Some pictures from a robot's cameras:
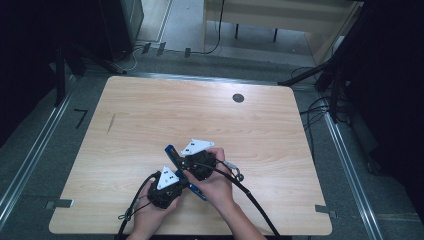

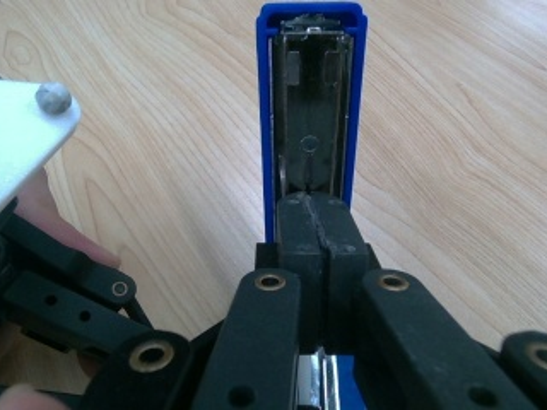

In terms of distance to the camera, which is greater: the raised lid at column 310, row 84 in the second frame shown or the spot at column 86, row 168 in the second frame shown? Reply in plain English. The spot at column 86, row 168 in the second frame shown, it's more distant.
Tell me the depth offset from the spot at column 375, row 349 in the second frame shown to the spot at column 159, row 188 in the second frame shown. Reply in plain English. It's 0.139 m deeper.
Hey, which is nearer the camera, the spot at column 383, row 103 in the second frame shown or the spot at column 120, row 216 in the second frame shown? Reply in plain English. Should be the spot at column 120, row 216 in the second frame shown.
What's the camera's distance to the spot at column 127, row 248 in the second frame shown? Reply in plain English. Around 0.189 m.
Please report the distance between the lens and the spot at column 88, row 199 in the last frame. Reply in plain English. Roughly 0.204 m.
